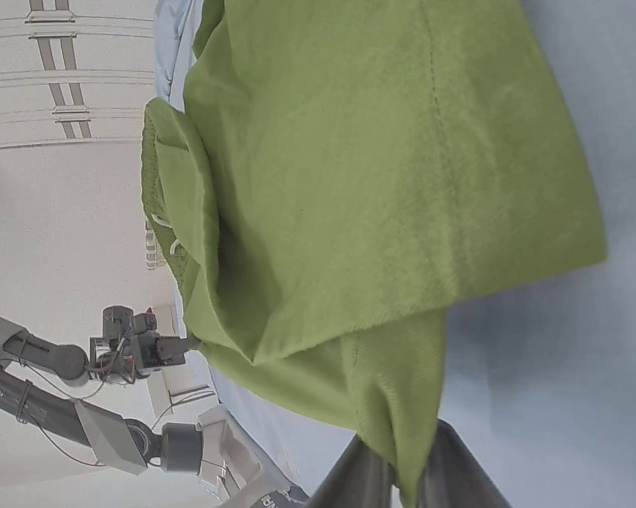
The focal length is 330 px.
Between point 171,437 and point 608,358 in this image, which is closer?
point 608,358

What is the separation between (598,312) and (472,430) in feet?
0.186

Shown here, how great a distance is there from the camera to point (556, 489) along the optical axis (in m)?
0.062

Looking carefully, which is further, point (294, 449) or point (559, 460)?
point (294, 449)

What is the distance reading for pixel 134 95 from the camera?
1836mm

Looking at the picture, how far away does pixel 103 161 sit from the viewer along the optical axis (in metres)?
2.438

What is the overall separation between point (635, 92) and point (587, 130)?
0.52 inches

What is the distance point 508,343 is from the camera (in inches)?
2.96

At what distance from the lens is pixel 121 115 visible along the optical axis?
2016mm

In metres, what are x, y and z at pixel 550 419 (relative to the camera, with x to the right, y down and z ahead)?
(0.057, 0.043, 0.064)

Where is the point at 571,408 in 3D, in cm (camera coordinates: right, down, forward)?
(5.9, 3.8, 5.9)

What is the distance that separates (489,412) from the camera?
8.1 centimetres

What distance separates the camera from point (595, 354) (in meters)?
0.054

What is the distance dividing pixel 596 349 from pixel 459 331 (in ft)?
0.134

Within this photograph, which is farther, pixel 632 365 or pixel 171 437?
pixel 171 437

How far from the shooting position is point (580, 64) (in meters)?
0.050

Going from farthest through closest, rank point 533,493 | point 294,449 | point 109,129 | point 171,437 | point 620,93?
point 109,129 → point 171,437 → point 294,449 → point 533,493 → point 620,93

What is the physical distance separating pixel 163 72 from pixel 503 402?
4.230 feet

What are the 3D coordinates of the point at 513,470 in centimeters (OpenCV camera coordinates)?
(5.4, 6.5, 7.4)

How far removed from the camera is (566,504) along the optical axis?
2.33 inches

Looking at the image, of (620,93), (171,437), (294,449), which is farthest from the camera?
(171,437)
